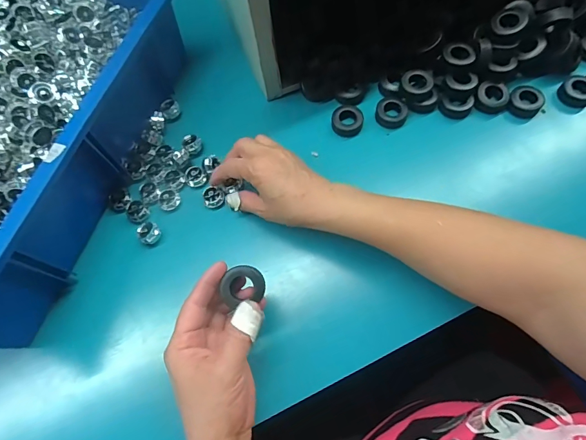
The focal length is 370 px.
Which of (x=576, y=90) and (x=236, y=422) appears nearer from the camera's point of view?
(x=236, y=422)

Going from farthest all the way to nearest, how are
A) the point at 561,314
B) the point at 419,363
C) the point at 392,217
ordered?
the point at 419,363 > the point at 392,217 > the point at 561,314

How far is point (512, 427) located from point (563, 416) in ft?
0.10

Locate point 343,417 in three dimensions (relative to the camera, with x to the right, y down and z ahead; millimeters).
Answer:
(77, 302, 565)

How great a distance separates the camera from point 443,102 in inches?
18.24

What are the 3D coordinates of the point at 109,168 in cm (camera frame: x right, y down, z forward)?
(-20.6, -5.7, 41.0)

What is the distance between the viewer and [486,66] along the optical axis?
0.45m

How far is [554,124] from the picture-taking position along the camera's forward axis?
46.0cm

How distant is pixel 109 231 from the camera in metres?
0.42

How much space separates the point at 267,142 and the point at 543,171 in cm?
32.2

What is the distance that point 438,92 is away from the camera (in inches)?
18.42

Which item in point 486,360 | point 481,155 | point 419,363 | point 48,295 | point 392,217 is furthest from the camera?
point 419,363

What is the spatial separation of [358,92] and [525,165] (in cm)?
21.8

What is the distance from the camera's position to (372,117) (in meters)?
0.47

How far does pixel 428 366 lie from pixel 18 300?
0.51 m

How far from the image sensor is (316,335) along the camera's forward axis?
0.37m

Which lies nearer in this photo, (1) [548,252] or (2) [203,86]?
(1) [548,252]

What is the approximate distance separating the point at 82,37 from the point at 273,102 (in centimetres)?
23.8

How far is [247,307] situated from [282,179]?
12.8 centimetres

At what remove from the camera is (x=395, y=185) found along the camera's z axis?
0.45 meters

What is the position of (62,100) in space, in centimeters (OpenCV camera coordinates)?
(-24.6, -12.8, 39.2)

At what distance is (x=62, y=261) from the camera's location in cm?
38.6

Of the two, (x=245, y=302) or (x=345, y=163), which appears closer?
(x=245, y=302)
